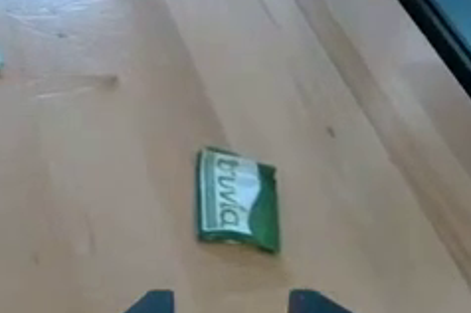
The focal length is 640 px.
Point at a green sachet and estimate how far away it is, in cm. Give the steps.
Pixel: (236, 203)
Opposite edges: (196, 200), (276, 200)
Apparent size = 276 - 196 = 80 px
Physical size ≈ 3.9 cm
Distance = focal length × physical size / apparent size = 640 × 3.9 / 80 = 31.2 cm
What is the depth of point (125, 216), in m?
0.279
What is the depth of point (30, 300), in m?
0.244
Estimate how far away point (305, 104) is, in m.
0.358
